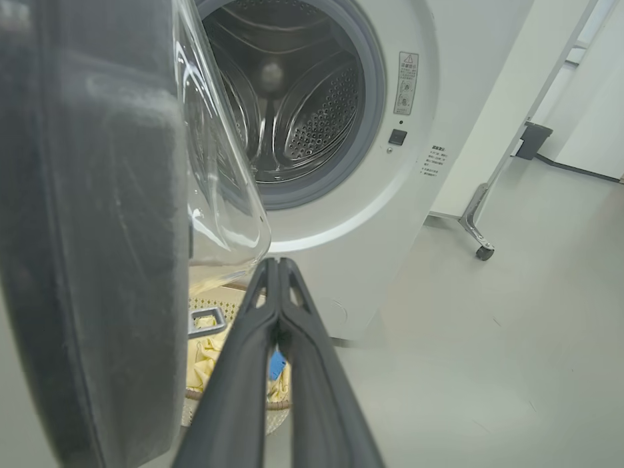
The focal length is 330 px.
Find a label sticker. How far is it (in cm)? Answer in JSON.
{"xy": [409, 59], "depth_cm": 43.3}
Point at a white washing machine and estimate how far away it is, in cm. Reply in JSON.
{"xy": [361, 67], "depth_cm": 43.9}
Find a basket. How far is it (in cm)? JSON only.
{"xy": [225, 297], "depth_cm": 62.3}
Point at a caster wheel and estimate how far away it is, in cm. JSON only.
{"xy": [483, 253], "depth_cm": 119.7}
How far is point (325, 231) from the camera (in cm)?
57.7
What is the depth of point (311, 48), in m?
0.684
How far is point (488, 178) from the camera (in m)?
1.225
